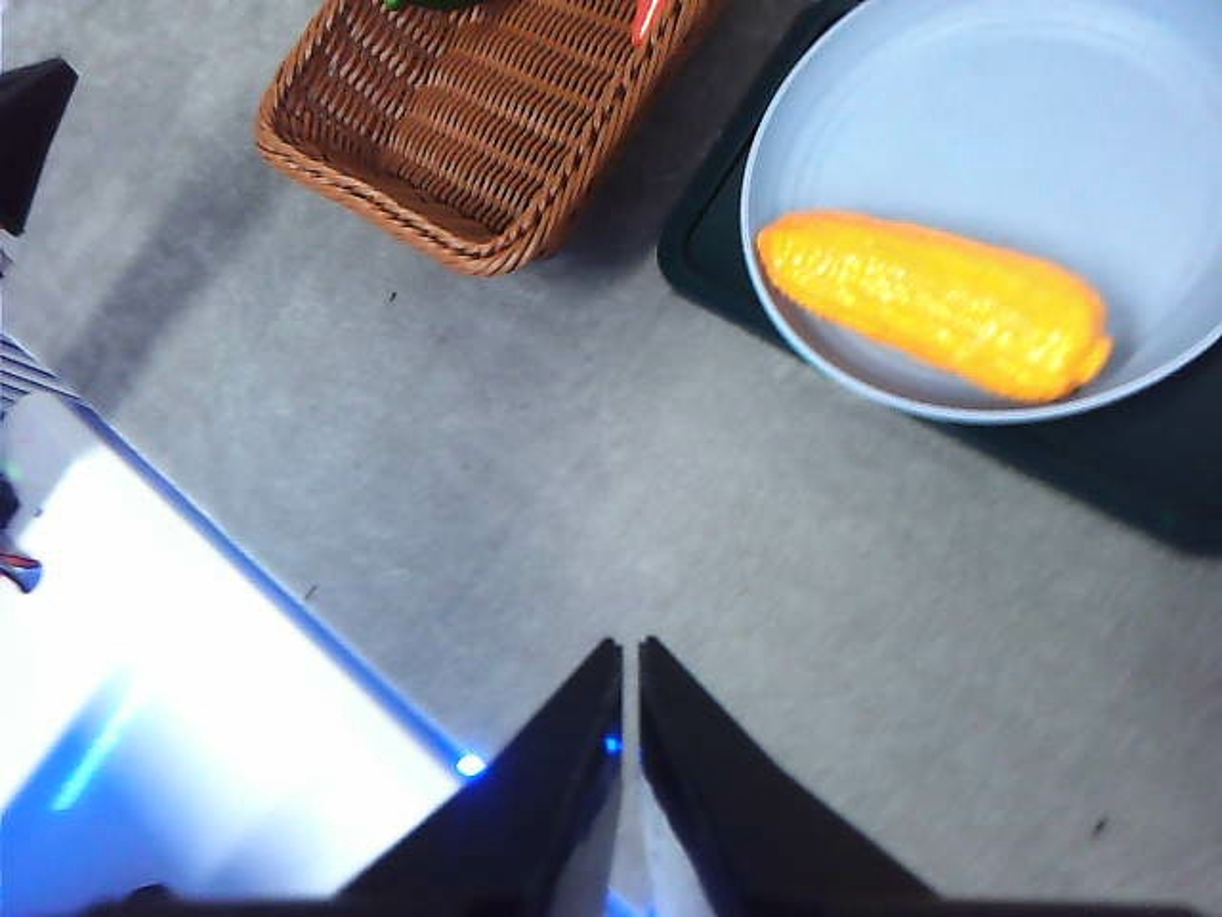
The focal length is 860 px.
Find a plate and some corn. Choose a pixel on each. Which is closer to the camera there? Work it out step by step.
Plate: pixel (1051, 128), depth ≈ 35.3 cm
Corn: pixel (999, 316), depth ≈ 30.1 cm
Depths: 30.1 < 35.3
Closer to the camera: corn
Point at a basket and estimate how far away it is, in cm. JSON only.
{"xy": [464, 128], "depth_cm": 45.9}
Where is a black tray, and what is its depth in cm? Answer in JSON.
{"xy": [1138, 457], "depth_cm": 31.1}
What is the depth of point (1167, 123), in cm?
33.6
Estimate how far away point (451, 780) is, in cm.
36.8
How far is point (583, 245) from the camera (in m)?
0.43
